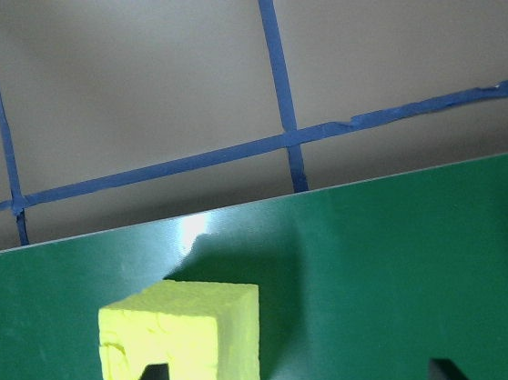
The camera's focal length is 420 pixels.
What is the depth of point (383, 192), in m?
0.215
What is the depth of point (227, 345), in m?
0.196
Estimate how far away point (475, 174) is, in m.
0.203
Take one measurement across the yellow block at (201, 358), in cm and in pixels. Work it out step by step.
Physical span ≈ 8.0 cm
Opposite edges: (101, 358), (258, 358)
Span in pixels = 258 - 101 = 157 px
